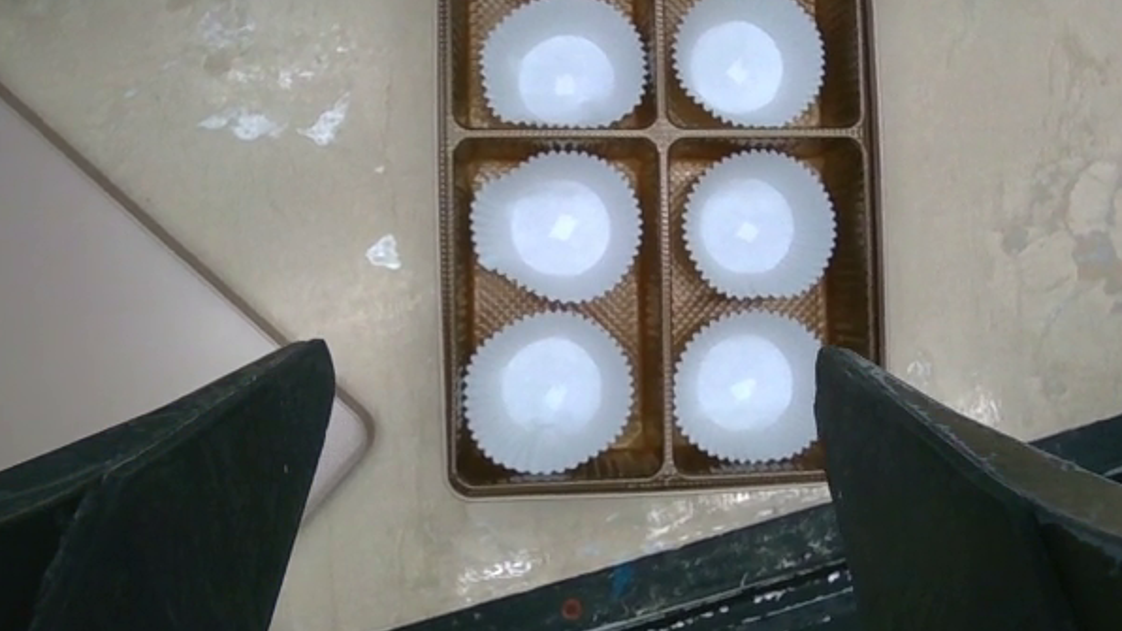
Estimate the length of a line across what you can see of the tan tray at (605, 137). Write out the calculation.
Real size ≈ 19.7 cm
Edge pixels: (441, 142), (872, 129)
Apparent size = √((872 - 441)² + (142 - 129)²) = 431 px
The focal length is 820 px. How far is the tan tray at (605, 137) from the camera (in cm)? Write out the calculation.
Distance = focal length × real size / apparent size = 820 × 19.7 / 431 = 37.5 cm
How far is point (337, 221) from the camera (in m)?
0.40
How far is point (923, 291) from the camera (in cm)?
42.6
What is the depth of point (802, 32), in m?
0.40
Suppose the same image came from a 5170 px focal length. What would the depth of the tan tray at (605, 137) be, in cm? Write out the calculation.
Distance = focal length × real size / apparent size = 5170 × 19.7 / 431 = 236.3 cm
